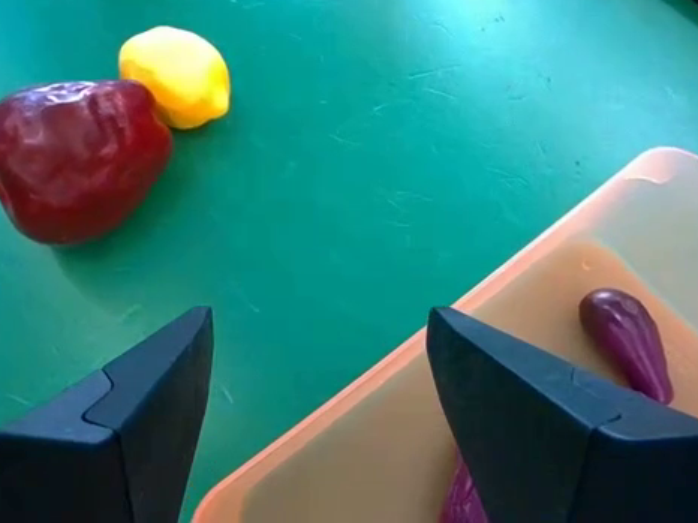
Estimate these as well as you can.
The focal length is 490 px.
[request] In a top-to-bottom list of what's in the photo, would the yellow lemon be placed ahead of the red fruit at pixel (x=71, y=140)?
(A) no
(B) yes
[reply] (B)
[request] Would nudging the camera leftward bring the yellow lemon closer to the middle of the view?
(A) yes
(B) no
[reply] (A)
[request] Which is safer from a crop that removes the top part of the photo, the yellow lemon or the red fruit at pixel (x=71, y=140)?
(A) the yellow lemon
(B) the red fruit
[reply] (B)
[request] If you ran np.flipud on the photo, which side would the yellow lemon appear on, left or right?
(A) right
(B) left
[reply] (B)
